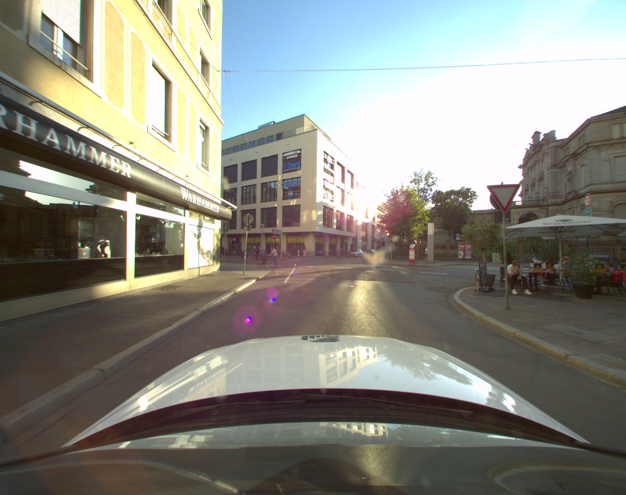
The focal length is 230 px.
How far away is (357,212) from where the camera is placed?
55.1 m

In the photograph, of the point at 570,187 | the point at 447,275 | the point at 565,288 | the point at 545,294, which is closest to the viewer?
the point at 545,294

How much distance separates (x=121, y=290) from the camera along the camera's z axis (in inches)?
256

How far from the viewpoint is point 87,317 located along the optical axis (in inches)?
185

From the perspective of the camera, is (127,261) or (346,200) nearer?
(127,261)

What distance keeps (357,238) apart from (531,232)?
4353cm

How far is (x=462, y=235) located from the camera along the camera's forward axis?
10.8 m

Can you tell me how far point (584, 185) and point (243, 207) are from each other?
48.2 m

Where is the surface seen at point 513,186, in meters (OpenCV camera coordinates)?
(5.01, -1.50, 5.97)

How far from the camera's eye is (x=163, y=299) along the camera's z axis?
656 centimetres

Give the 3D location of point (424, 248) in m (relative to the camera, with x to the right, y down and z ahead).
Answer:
(14.18, 0.34, 31.01)

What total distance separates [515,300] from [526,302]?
296mm

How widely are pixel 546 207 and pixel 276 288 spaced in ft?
144

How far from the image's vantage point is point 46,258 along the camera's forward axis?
4.88m

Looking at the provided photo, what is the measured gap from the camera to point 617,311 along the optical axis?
547cm

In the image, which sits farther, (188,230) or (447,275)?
(447,275)

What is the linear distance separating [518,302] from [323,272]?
352 inches

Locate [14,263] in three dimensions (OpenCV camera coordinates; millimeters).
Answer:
(-5729, 321, 4435)

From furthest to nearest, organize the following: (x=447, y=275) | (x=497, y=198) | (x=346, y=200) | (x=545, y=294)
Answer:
(x=346, y=200) → (x=447, y=275) → (x=545, y=294) → (x=497, y=198)

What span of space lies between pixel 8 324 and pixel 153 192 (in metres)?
4.37

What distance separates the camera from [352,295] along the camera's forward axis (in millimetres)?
7574

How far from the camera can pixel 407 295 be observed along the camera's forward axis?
309 inches

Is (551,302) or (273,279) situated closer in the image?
(551,302)
